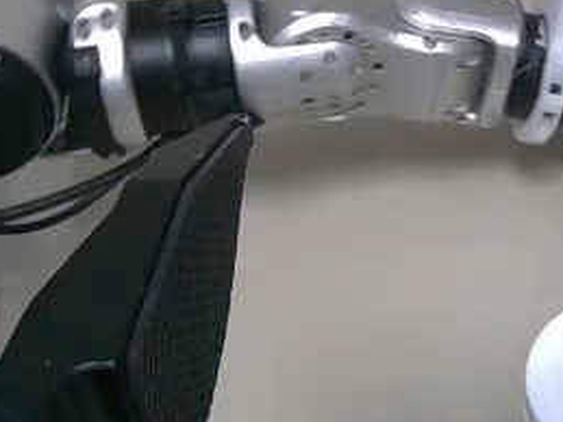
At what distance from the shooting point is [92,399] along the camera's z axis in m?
0.074

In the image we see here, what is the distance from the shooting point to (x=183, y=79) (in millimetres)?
329

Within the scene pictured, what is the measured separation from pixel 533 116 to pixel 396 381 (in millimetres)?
116

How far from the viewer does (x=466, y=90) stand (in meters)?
0.336

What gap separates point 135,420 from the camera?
0.250 feet

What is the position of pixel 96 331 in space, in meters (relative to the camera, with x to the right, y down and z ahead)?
(-0.015, 0.010, 0.075)

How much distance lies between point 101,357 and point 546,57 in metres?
0.284

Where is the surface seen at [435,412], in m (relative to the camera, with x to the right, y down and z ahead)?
(0.053, 0.069, 0.299)

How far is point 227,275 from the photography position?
0.102 m

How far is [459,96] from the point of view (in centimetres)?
33.8

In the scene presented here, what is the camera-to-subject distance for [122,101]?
0.327 metres

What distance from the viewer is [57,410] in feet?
0.235

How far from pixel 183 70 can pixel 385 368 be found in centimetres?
13.3

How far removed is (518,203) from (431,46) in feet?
0.323

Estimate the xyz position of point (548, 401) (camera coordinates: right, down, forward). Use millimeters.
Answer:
(58, 42, 187)

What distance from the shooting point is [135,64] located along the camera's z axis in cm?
32.6
